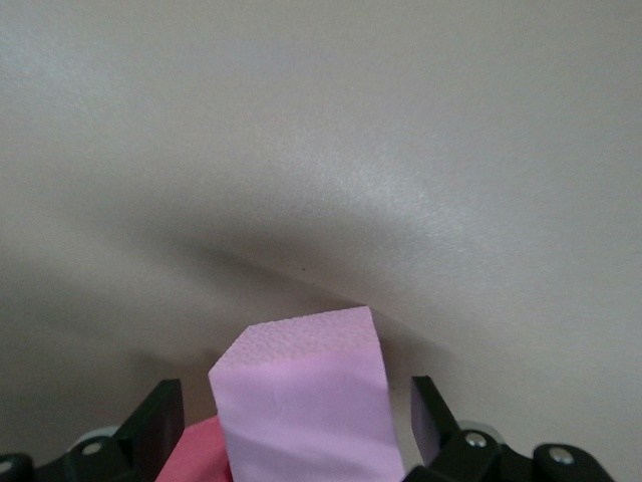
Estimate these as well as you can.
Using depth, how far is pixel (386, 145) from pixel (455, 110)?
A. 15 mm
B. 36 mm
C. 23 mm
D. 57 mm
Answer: B
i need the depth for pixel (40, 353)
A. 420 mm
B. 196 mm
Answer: B
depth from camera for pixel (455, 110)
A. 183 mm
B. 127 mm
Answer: A
